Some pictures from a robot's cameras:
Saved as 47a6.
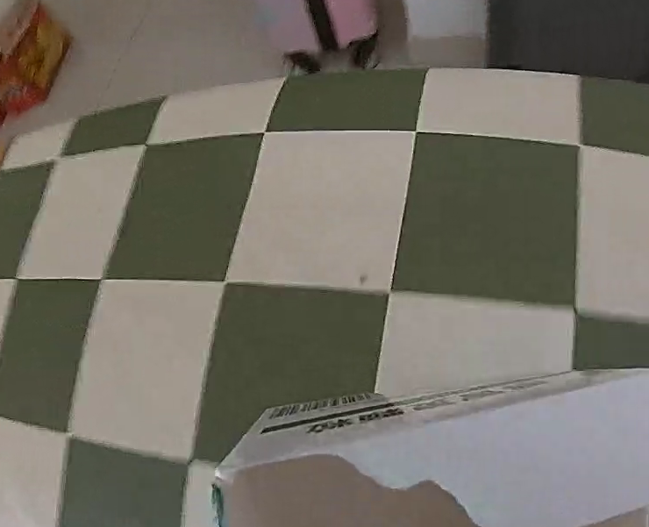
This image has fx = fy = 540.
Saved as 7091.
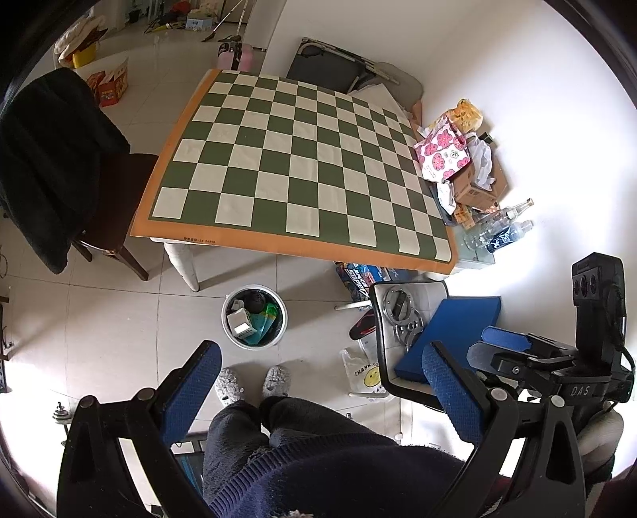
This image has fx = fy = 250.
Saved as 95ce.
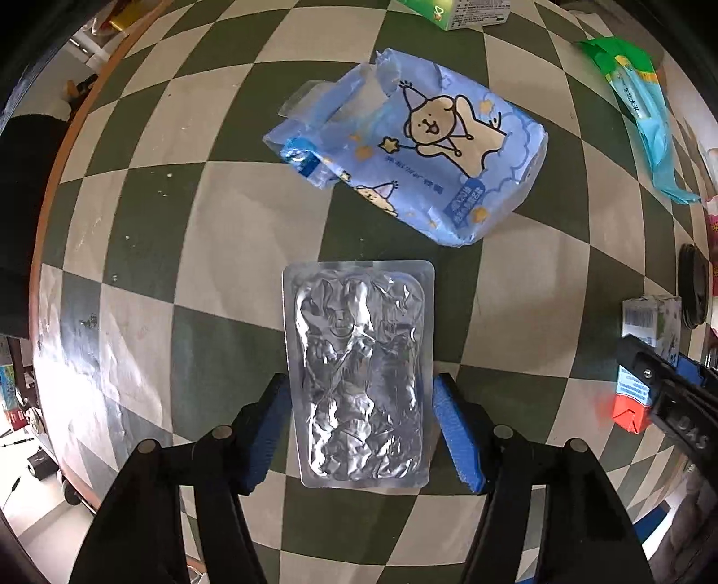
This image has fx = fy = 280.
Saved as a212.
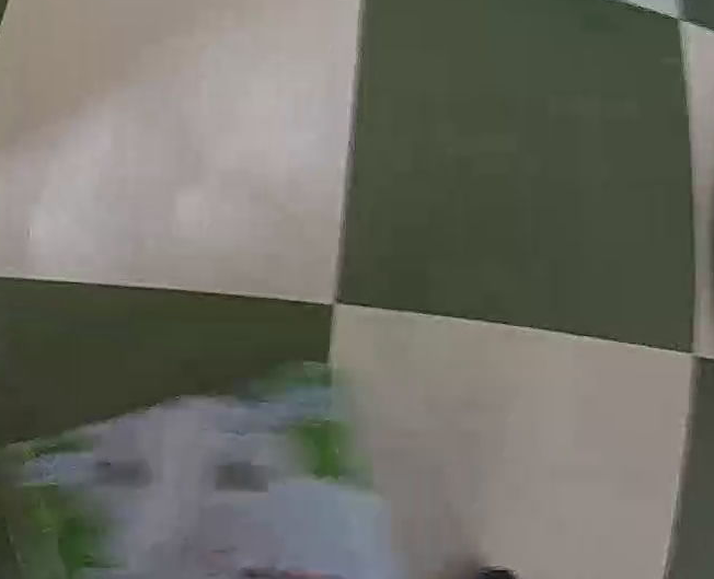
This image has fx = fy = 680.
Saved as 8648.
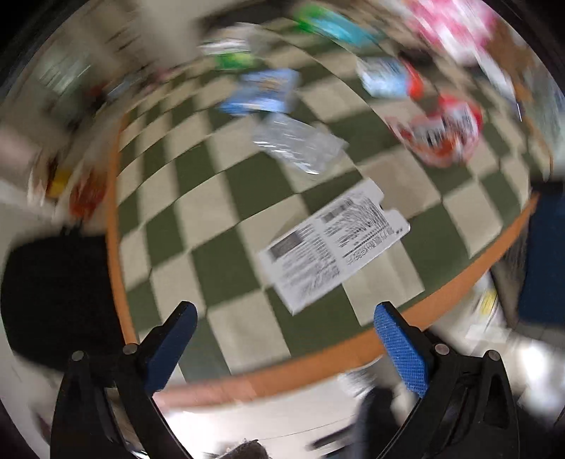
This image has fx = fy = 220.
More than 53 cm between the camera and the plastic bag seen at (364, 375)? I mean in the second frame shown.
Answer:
yes
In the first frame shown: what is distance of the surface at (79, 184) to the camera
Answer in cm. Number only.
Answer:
32.6
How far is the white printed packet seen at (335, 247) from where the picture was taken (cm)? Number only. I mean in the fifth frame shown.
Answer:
20.3
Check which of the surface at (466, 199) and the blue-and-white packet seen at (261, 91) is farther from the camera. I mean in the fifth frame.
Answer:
blue-and-white packet seen at (261, 91)
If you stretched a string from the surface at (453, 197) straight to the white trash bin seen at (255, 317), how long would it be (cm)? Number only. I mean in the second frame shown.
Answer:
87.7
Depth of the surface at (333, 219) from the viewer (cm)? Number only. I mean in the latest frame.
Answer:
20.8
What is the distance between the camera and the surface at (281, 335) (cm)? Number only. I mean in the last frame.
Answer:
19.5
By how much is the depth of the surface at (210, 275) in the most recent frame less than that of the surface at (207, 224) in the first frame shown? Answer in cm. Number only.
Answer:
5.3
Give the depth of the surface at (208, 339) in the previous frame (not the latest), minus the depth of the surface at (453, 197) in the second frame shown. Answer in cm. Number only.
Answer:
-65.2
